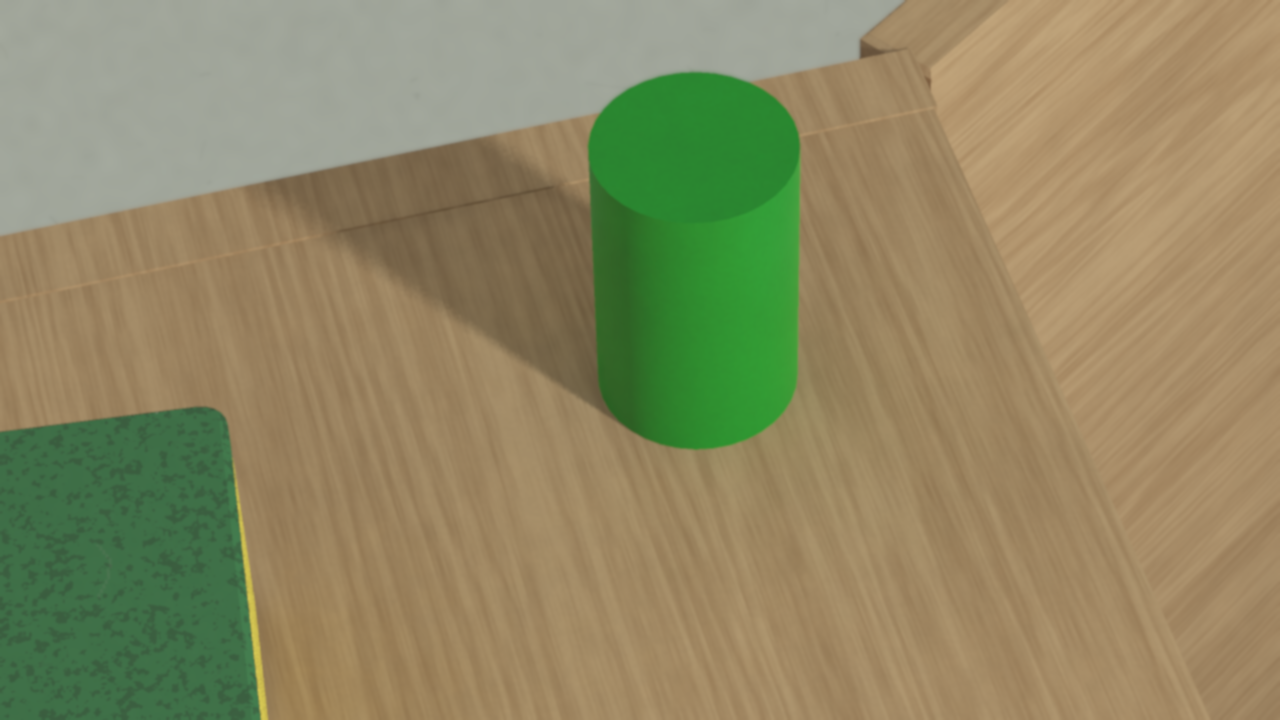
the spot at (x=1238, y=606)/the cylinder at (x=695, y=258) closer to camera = The cylinder at (x=695, y=258).
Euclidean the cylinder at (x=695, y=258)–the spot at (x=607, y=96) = 1803 millimetres.
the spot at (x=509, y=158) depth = 599 millimetres.
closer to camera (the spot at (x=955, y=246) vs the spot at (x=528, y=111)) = The spot at (x=955, y=246).
